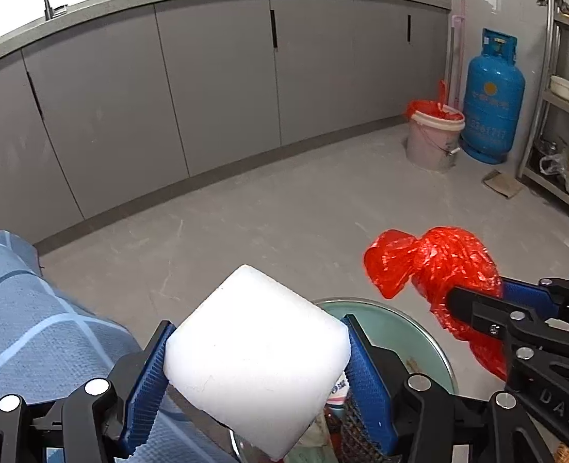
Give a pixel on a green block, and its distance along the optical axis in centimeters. I can't tell, because I don't see any green block.
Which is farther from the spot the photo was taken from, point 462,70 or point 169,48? Point 462,70
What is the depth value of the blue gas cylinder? 114.9 cm
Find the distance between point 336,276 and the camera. 88.1 cm
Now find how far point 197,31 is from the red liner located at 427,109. 95.8 cm
